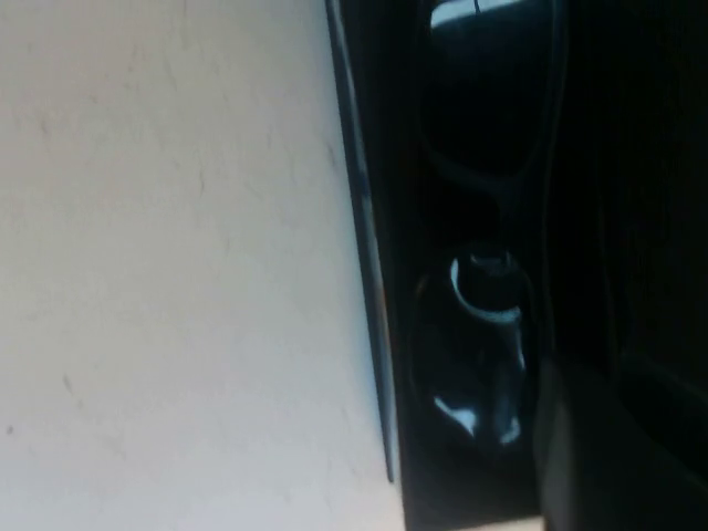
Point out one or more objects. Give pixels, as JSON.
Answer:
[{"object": "glasses", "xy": [487, 94]}]

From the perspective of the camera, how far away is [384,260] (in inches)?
7.15

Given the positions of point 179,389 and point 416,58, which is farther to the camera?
point 179,389

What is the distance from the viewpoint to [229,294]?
0.21 m

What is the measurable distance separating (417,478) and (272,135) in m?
0.11

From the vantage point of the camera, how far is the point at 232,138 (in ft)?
0.67

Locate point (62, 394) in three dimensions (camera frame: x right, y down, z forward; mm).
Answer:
(-90, 39, 214)

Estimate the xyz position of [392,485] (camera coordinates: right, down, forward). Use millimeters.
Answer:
(16, 71, 223)

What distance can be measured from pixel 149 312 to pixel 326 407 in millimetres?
64

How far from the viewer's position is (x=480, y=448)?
18.3 centimetres

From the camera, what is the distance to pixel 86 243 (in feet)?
0.68

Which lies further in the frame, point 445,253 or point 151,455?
point 151,455

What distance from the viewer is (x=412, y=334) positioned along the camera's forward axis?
17.8 centimetres

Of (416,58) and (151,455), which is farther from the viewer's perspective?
(151,455)

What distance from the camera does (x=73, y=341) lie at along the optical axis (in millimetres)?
211

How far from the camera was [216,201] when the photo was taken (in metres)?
0.21

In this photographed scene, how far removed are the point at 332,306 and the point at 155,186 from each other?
6.6 centimetres

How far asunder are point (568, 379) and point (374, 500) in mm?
135
